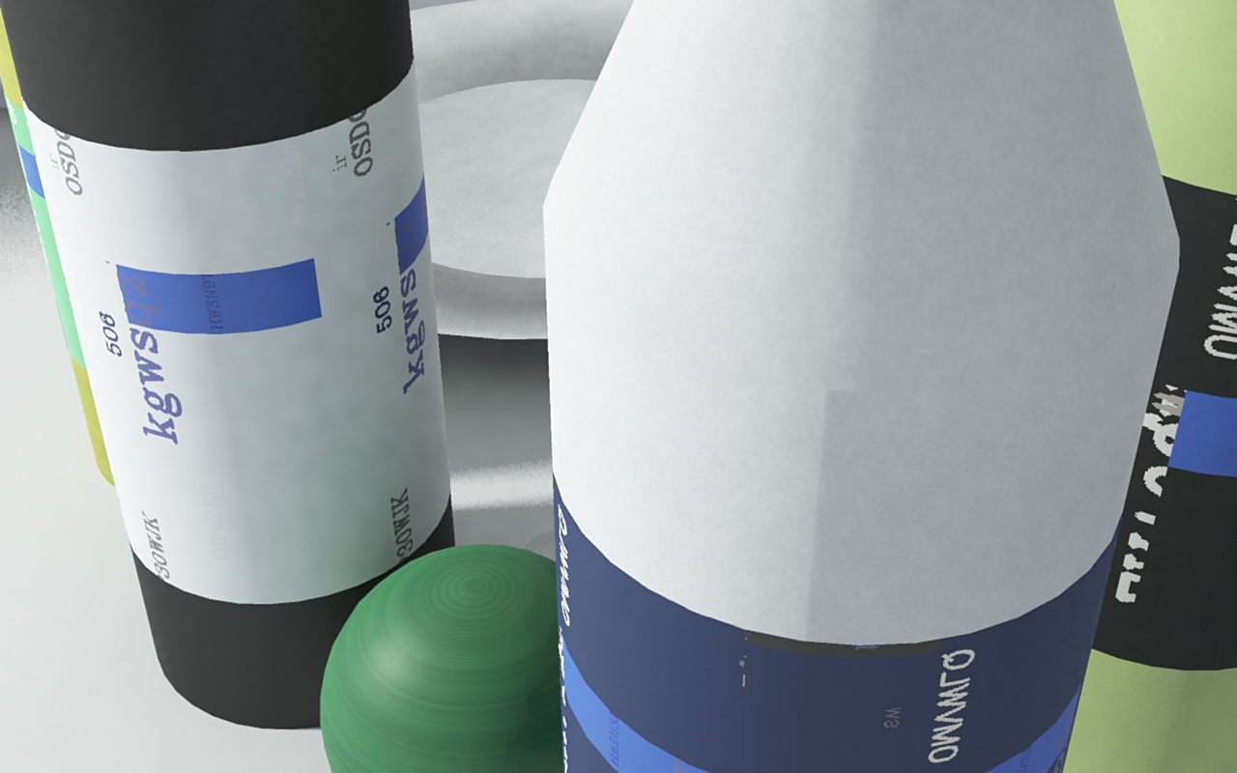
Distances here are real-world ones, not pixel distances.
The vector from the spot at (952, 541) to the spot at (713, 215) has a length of 45 millimetres.
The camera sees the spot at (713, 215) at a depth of 166 millimetres.
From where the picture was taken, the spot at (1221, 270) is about 280 millimetres away.
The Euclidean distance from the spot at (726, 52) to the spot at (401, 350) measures 182 millimetres.
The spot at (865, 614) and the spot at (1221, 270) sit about 133 millimetres from each other.
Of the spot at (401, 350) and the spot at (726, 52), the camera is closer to the spot at (726, 52).
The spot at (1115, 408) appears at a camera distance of 179 millimetres.
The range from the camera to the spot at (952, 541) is 177 millimetres.
